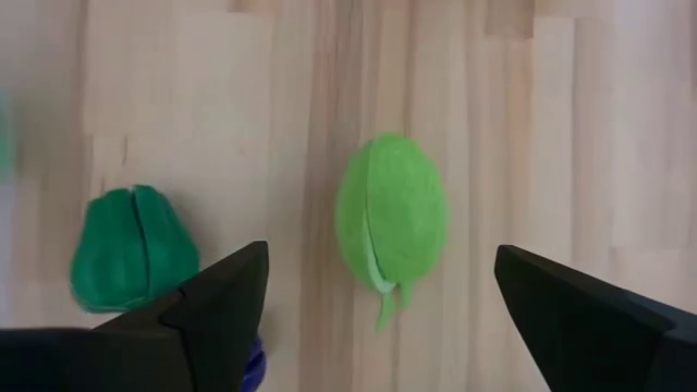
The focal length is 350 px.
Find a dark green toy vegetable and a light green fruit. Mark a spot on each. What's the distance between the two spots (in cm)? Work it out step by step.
Dark green toy vegetable: at (136, 255), depth ≈ 13.8 cm
Light green fruit: at (390, 219), depth ≈ 14.1 cm
Gap in the image plane ≈ 10.1 cm
Depth gap = 14.1 - 13.8 = 0.3 cm
Total distance = √(gap in the image plane² + depth gap²) = √(10.1² + 0.3²) = 10.1 cm
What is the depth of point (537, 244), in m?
0.189
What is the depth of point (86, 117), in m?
0.175
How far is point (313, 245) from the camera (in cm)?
18.2
